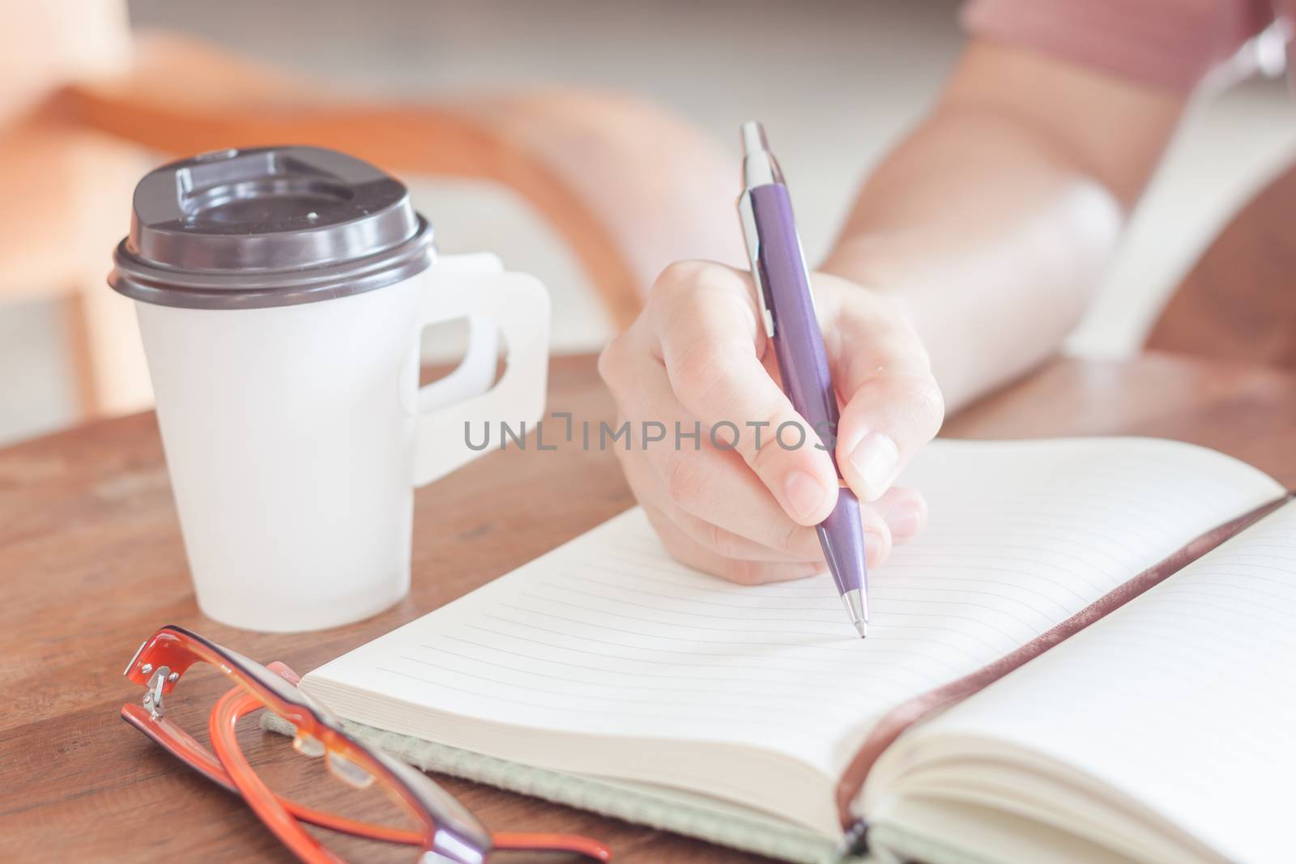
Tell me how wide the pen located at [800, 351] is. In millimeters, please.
Around 11 mm across.
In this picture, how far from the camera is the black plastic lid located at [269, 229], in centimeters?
The depth is 46.6 cm.
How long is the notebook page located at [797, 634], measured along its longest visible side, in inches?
Maybe 9.5 in.
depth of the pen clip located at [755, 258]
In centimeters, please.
51.1 cm.
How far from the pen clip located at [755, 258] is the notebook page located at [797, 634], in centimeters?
I get 10.8 cm.
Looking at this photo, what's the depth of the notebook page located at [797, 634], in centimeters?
Looks like 46.2 cm.
